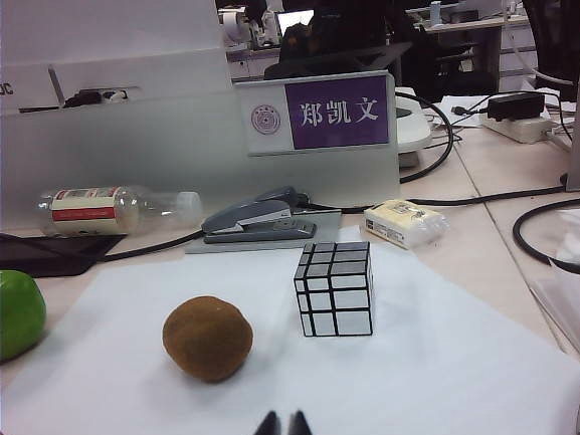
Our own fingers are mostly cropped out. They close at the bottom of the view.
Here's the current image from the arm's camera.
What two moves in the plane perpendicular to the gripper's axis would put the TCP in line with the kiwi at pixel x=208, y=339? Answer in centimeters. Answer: 8.0 centimeters left; 15.0 centimeters down.
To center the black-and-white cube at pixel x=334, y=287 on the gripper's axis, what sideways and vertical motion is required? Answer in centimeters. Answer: 1.0 centimeters right; 13.5 centimeters down.
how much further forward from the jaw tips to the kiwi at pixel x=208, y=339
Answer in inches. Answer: Roughly 7.0 inches.
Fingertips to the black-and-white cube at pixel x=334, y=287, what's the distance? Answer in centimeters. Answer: Roughly 25.9 centimeters.
